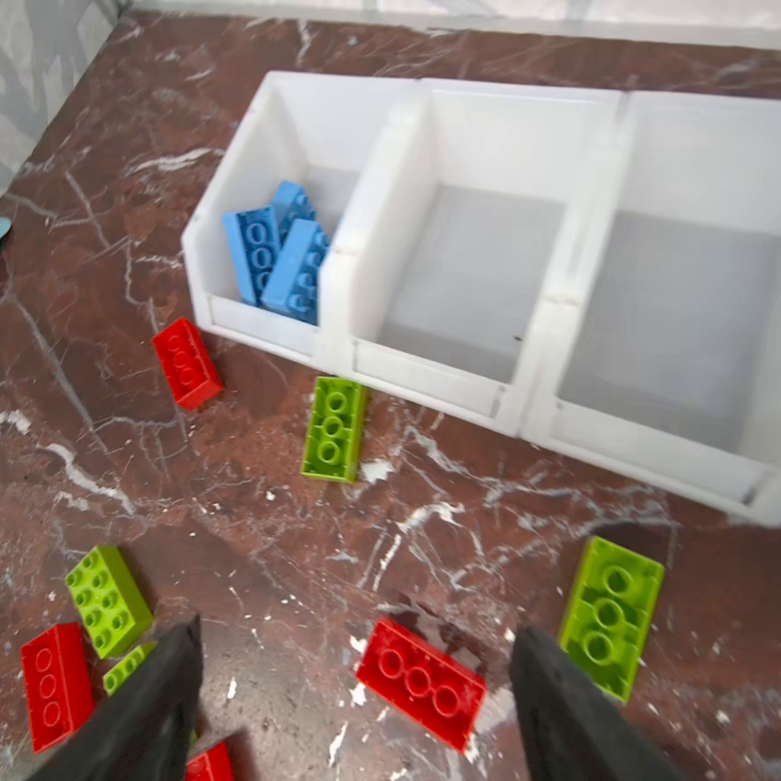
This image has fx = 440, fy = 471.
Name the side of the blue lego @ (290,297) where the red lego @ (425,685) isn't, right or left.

Left

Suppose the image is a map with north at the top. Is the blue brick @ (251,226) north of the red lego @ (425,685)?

Yes

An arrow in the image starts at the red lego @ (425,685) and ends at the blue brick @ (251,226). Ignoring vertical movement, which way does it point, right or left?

Left

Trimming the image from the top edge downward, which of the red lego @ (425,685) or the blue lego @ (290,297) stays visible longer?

The red lego

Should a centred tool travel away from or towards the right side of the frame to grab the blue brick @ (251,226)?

Away from

